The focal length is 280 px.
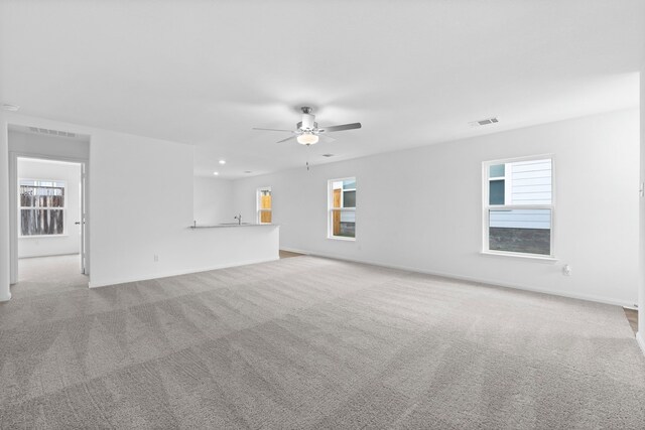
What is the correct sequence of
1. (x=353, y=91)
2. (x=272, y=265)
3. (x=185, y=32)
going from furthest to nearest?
(x=272, y=265) → (x=353, y=91) → (x=185, y=32)

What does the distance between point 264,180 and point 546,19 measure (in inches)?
334

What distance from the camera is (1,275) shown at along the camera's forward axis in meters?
3.79

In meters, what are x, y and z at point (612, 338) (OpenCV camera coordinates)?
(2.82, 1.21, 2.71)

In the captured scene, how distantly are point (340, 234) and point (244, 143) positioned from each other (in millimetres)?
3609

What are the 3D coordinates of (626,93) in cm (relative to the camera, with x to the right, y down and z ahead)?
(348, -140, 319)

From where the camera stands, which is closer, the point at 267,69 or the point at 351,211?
the point at 267,69

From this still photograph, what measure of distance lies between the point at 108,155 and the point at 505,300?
651 centimetres

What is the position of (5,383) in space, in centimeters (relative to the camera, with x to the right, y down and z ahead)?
(-220, 117, 193)

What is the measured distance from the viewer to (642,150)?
8.49 ft

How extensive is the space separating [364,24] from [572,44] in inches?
69.5

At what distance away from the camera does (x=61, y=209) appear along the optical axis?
25.6 ft

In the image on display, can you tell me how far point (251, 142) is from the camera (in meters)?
5.44

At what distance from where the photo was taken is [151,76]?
9.18ft

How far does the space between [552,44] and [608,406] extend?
2657 mm

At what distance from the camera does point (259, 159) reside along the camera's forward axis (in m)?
7.17

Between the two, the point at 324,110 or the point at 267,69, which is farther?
the point at 324,110

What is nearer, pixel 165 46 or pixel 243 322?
pixel 165 46

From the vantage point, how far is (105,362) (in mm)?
2223

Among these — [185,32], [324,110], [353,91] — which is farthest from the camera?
[324,110]

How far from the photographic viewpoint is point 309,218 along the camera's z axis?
8211mm

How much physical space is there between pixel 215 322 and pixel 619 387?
343 cm

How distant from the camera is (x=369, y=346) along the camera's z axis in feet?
8.23
